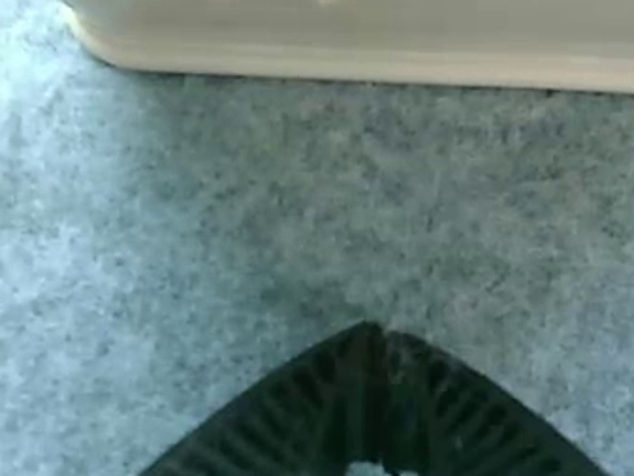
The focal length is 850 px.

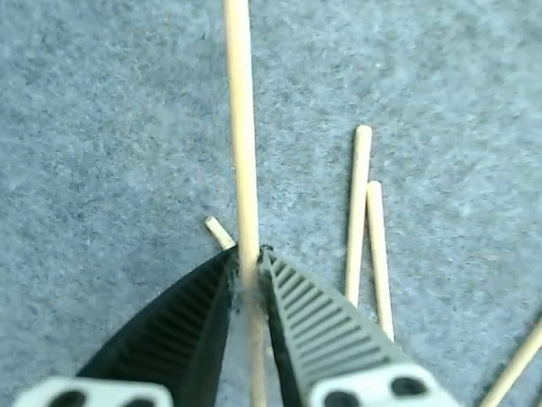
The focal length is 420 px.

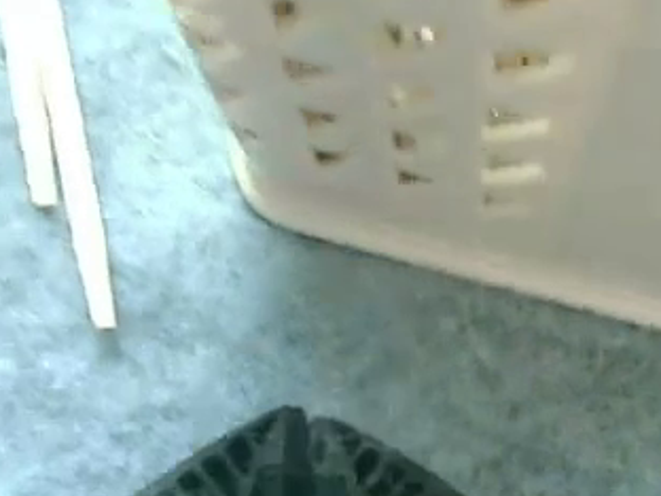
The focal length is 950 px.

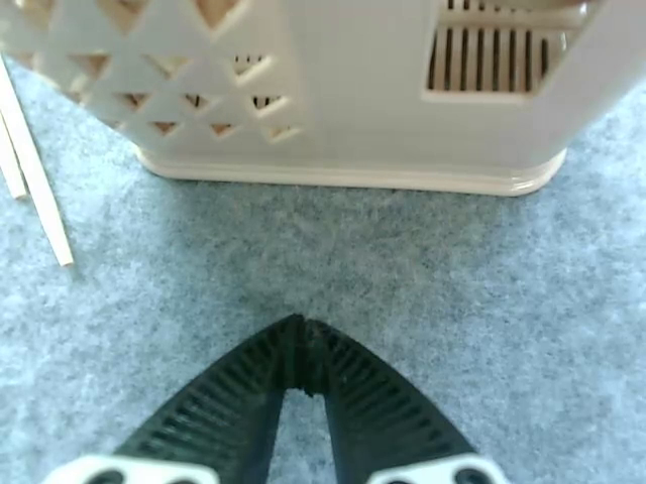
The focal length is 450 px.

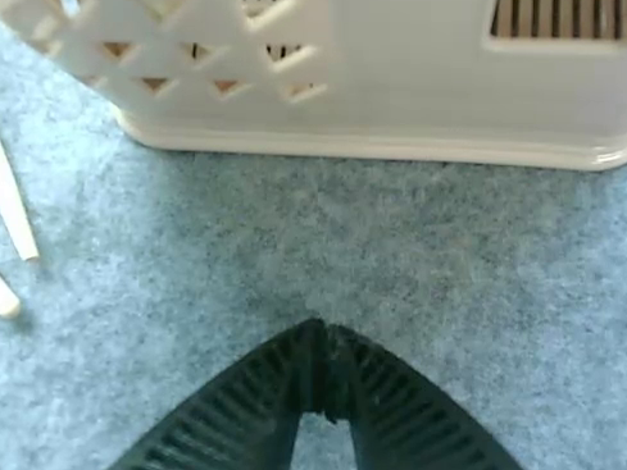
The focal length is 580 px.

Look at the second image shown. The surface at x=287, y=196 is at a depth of one hundred sixty-five millimetres.
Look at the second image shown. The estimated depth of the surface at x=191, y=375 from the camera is eighty-five millimetres.
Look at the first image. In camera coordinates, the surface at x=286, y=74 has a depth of one hundred fifty-one millimetres.
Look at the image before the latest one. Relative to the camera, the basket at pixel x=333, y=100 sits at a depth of ninety-nine millimetres.
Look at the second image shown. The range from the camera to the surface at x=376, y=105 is one hundred fifty millimetres.
